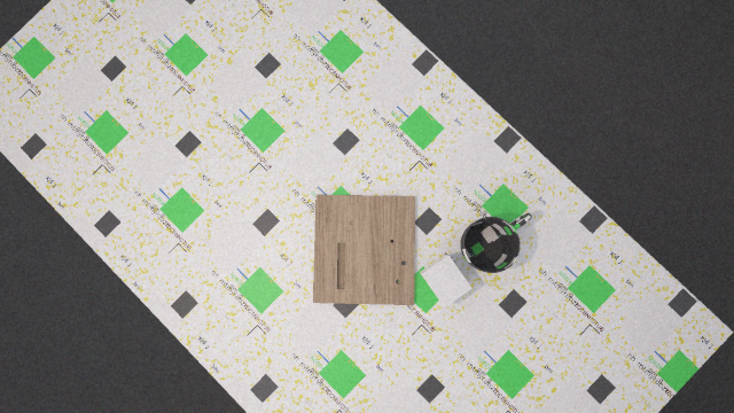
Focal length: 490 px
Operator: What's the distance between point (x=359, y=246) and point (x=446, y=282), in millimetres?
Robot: 155
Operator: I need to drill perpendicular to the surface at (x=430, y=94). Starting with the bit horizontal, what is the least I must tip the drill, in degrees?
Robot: 90
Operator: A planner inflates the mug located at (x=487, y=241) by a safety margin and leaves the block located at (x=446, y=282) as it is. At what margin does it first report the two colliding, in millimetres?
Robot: 18
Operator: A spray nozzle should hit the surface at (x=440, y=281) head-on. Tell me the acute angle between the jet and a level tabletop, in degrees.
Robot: 90
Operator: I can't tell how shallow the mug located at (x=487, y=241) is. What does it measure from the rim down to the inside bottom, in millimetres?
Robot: 72
